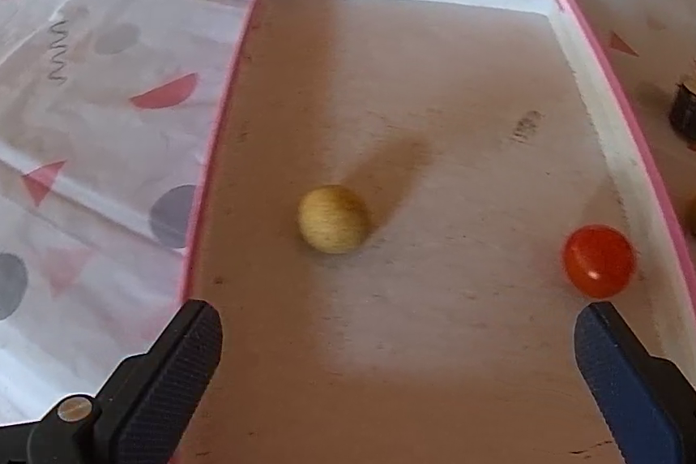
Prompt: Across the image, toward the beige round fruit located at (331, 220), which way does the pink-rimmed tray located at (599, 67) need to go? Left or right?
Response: Left.

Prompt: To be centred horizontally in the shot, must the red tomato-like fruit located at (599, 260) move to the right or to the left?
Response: Left.

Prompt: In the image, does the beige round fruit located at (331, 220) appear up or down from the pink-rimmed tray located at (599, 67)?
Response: Down.

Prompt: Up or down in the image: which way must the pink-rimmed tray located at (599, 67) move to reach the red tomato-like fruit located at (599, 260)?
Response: Down.

